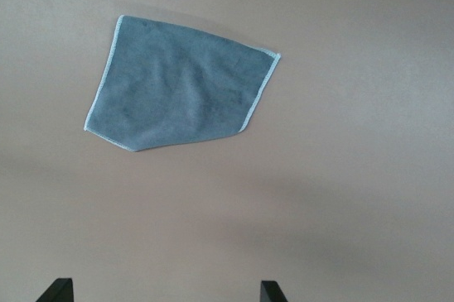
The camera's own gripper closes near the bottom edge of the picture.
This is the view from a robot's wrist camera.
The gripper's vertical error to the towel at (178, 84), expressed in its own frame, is 155mm up.
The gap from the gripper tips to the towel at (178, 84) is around 396mm.
